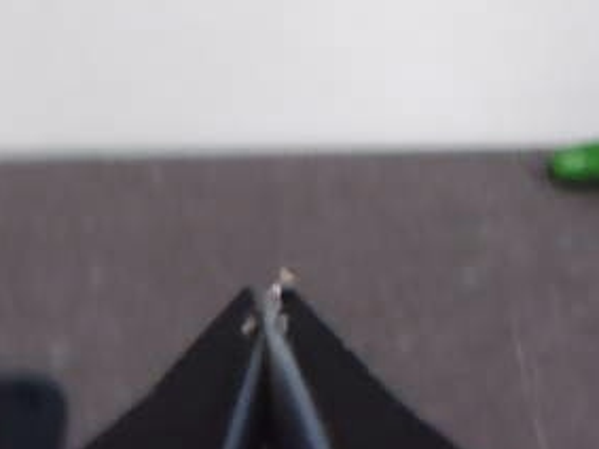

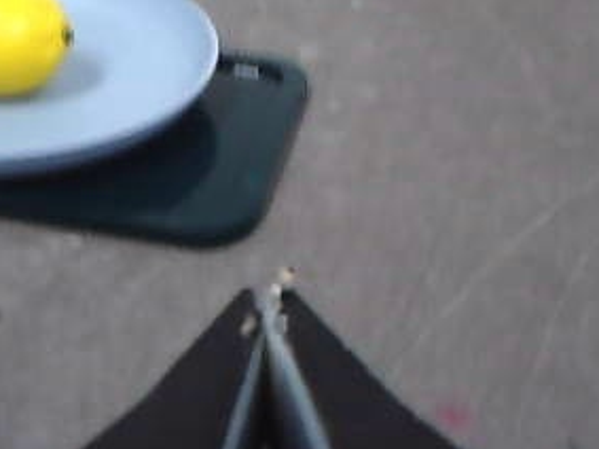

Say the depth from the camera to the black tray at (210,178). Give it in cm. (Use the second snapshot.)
40.7
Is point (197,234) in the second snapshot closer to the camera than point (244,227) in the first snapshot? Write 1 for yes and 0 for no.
1
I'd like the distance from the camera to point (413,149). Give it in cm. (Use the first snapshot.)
85.4
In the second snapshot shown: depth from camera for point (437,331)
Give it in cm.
34.9
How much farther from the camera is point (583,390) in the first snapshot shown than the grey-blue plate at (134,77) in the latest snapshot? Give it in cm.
11.5
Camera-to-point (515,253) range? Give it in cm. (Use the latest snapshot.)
39.1
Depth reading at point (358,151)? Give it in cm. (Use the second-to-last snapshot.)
84.6
